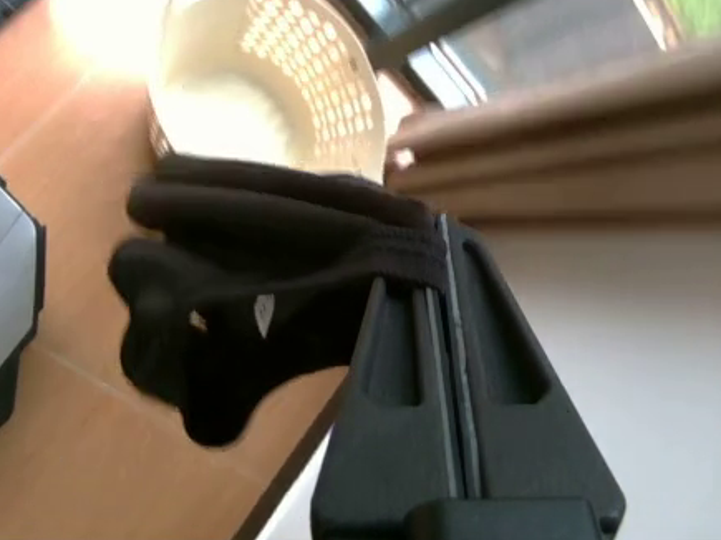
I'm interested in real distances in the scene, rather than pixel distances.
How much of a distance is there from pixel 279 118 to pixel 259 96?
0.200 ft

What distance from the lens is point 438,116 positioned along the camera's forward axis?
108.8 centimetres

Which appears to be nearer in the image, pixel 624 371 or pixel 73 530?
pixel 624 371

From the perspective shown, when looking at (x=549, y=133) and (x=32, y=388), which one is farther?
(x=32, y=388)

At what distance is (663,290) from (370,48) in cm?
80.3

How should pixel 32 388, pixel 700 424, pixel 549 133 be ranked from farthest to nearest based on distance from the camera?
pixel 32 388, pixel 549 133, pixel 700 424

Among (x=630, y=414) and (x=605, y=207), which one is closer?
(x=630, y=414)

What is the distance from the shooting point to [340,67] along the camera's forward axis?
1.05 meters

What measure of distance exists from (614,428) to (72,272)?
39.73 inches

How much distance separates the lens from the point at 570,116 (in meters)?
0.78

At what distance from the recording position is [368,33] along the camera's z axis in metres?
1.24

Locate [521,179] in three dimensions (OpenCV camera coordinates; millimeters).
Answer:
(296, -166, 965)

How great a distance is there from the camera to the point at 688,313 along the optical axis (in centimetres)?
76.9

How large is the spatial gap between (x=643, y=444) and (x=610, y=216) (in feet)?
1.40

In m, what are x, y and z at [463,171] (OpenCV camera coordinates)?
(0.210, -0.200, 1.074)

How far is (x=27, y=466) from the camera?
108.3 cm

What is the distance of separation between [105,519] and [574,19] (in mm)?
1377

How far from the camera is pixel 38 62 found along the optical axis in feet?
3.34

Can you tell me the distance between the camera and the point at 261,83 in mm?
1167

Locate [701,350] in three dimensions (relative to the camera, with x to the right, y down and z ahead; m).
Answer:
(0.479, 0.113, 0.721)

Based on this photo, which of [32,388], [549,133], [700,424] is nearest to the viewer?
[700,424]

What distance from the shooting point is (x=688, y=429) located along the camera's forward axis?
2.198ft

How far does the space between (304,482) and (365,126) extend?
2.527ft
